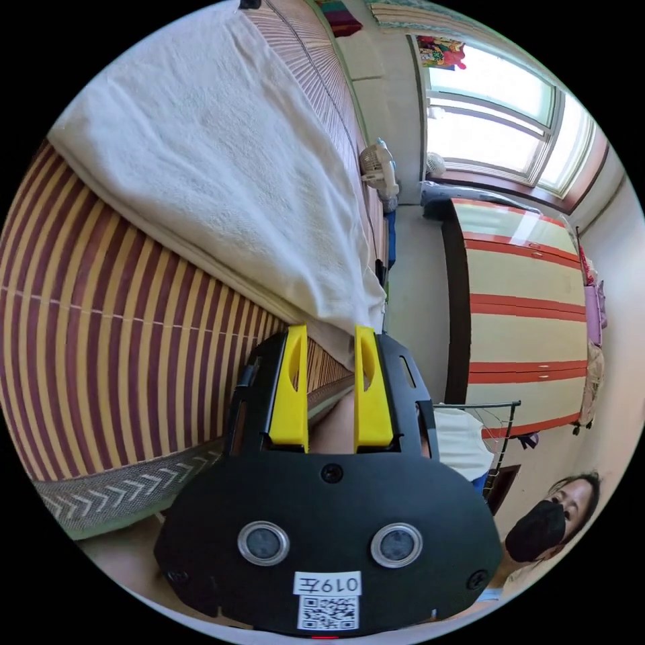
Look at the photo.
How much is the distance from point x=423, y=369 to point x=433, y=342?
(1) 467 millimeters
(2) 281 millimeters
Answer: 2
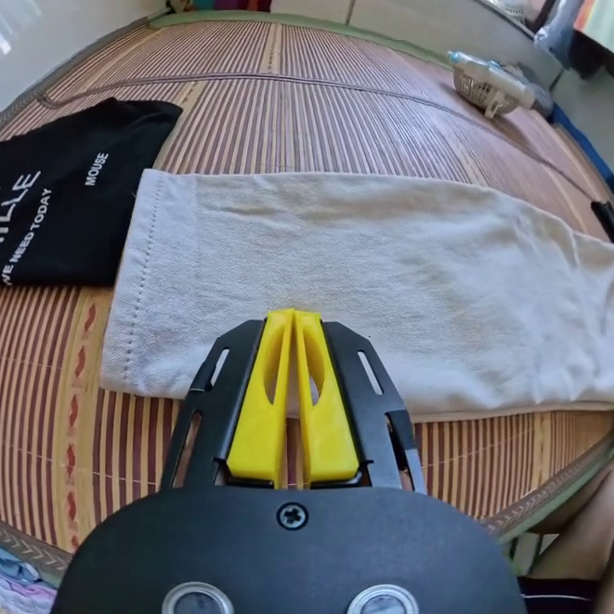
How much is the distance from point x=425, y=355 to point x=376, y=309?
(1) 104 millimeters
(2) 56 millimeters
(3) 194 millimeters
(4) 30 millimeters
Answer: 2
